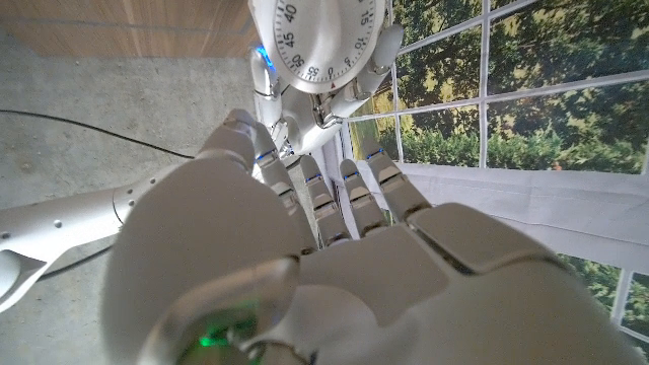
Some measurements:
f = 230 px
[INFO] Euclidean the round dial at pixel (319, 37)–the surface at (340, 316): 137 mm
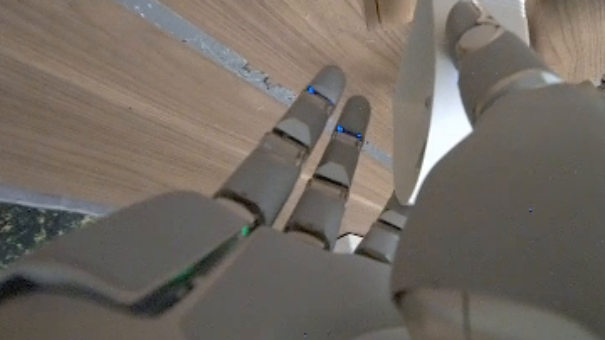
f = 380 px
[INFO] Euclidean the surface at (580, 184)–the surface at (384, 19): 197 mm
